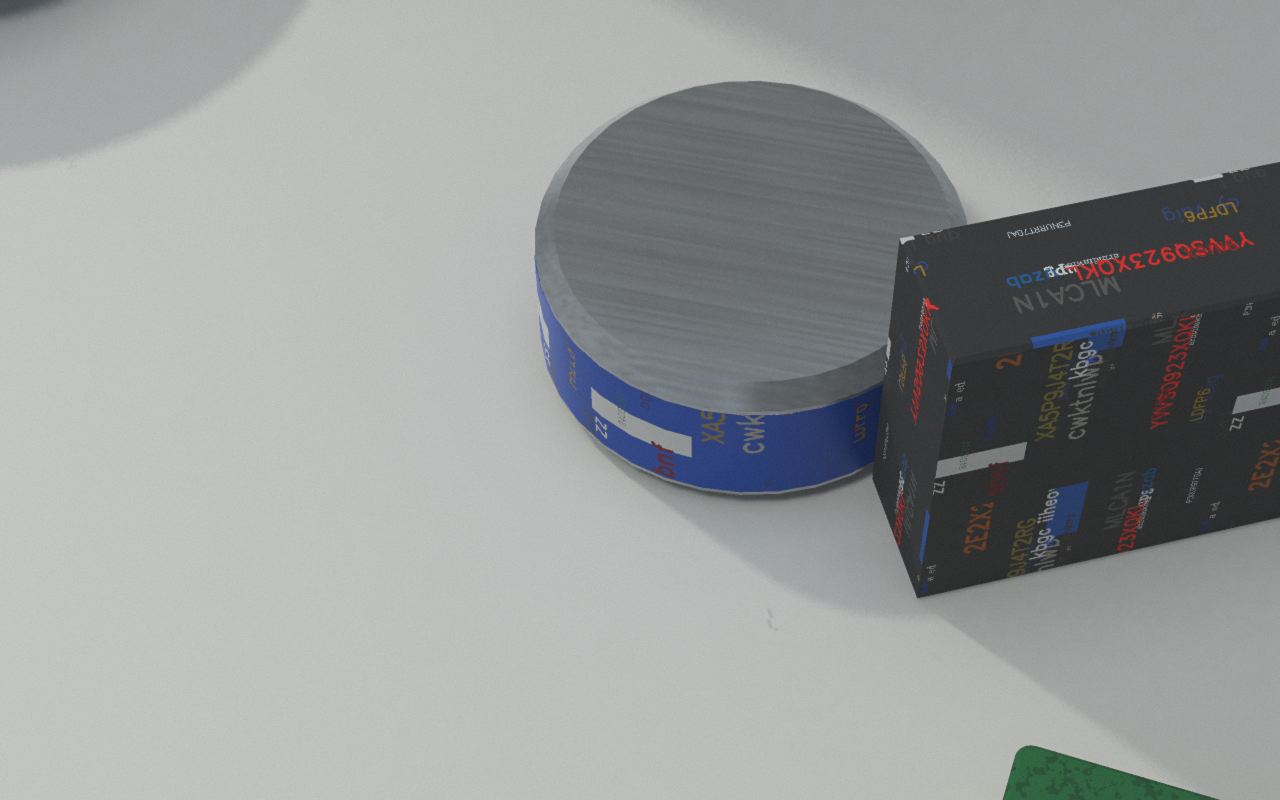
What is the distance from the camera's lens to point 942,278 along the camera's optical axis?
1.308 feet

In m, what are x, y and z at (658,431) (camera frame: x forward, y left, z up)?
(0.448, -0.004, -0.006)

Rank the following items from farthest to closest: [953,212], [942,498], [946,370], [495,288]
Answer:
[495,288]
[953,212]
[942,498]
[946,370]

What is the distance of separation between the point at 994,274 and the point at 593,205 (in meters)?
0.094

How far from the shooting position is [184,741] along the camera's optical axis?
0.432 m

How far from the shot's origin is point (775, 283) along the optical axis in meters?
0.449

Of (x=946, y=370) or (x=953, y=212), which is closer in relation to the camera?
(x=946, y=370)

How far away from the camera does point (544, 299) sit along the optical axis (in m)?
0.455

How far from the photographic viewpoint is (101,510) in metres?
0.462

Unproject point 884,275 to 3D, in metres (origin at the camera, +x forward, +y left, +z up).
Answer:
(0.450, -0.047, 0.024)

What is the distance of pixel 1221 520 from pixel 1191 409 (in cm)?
4.3

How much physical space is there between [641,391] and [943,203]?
7.2 centimetres

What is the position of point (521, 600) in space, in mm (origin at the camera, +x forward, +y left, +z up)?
(449, 23, -38)

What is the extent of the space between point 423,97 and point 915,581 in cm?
16.5

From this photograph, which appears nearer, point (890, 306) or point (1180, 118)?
point (890, 306)

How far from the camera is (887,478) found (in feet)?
1.478

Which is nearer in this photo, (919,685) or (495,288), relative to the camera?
(919,685)

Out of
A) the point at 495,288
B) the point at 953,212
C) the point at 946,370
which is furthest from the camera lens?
the point at 495,288

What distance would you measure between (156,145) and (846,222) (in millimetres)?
161

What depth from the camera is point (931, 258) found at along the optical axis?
40.1 centimetres

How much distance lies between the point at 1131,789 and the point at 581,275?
5.53 inches

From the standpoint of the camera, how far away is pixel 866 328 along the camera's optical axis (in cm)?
44.2

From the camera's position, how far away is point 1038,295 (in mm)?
396
